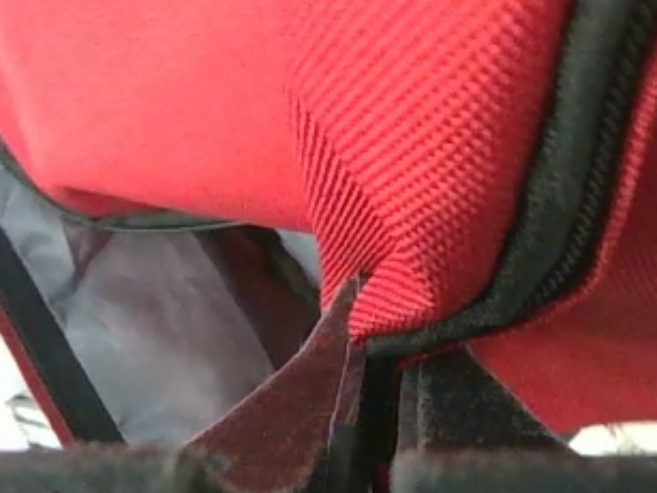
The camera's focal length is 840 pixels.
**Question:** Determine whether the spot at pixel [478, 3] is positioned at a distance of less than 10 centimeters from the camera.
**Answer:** yes

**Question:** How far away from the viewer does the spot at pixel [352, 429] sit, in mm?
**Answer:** 84 millimeters

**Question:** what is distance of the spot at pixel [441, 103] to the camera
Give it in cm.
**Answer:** 9 centimeters

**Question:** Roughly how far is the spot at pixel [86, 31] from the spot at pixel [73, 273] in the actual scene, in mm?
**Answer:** 123 millimeters

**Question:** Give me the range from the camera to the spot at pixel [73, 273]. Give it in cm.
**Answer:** 28 centimeters

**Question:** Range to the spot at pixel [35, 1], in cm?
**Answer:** 18 centimeters

